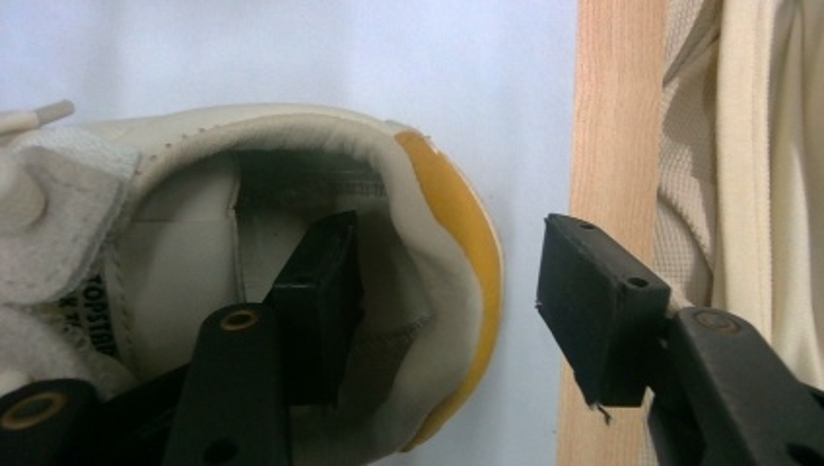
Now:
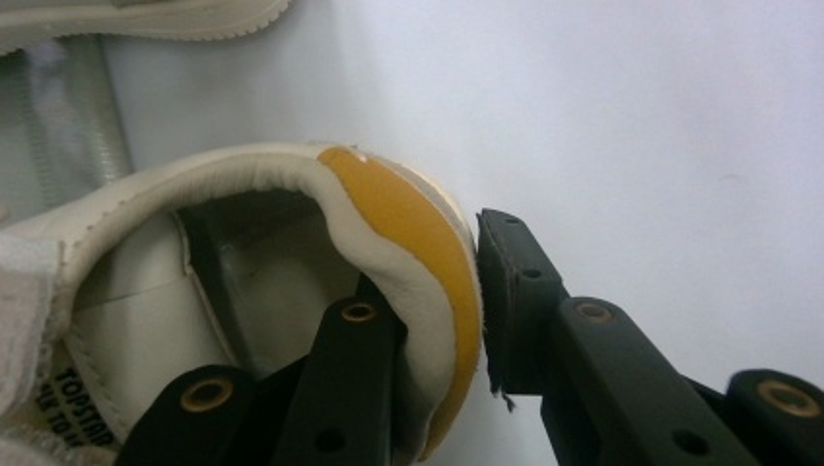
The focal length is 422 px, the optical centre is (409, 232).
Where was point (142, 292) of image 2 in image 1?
moved
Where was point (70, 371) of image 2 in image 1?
on the gripper
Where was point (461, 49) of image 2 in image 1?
[214, 32]
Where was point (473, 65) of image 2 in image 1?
[220, 52]
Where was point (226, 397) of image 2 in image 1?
on the gripper
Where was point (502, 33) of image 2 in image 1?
[260, 33]
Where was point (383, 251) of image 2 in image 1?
moved
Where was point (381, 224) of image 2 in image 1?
moved
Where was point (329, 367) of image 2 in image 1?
on the gripper
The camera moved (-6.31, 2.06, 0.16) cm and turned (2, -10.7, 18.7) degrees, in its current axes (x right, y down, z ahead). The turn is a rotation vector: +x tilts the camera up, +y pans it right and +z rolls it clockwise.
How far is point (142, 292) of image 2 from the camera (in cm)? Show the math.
Same point in image 1: it moved, so can't triangulate
Estimated depth ~ 8.1 cm
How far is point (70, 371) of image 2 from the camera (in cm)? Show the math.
Same point in image 1: it moves with the camera, so can't triangulate
Estimated depth ~ 7.5 cm
